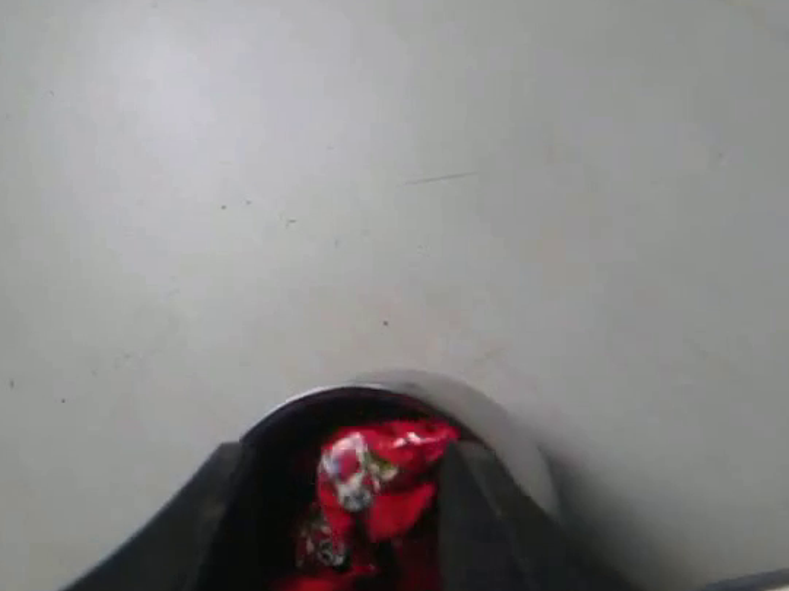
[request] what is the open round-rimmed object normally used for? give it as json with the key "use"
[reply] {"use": "holding things"}
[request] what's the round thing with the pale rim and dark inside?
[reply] a round open container
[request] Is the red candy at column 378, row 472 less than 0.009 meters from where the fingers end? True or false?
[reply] False
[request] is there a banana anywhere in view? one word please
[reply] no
